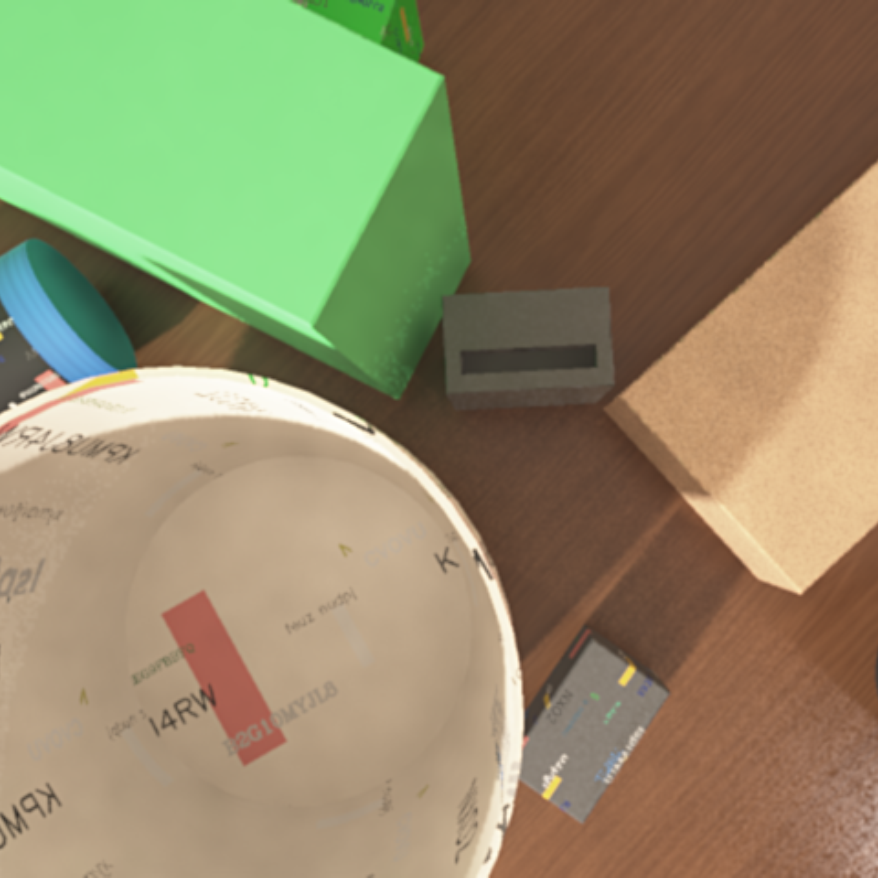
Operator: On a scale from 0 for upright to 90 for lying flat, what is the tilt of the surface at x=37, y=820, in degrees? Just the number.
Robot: 6
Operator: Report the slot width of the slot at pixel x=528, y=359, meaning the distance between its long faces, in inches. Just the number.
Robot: 0.3
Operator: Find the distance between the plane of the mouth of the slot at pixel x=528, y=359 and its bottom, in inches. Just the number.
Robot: 0.4
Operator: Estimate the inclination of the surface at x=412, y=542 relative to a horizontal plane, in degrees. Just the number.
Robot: 0
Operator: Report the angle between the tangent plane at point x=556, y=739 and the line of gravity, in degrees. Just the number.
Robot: 90
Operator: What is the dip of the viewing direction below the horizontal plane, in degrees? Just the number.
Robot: 85
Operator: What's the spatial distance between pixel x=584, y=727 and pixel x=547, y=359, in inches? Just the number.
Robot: 5.6
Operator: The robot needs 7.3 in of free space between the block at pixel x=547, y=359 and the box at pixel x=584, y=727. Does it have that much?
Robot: no
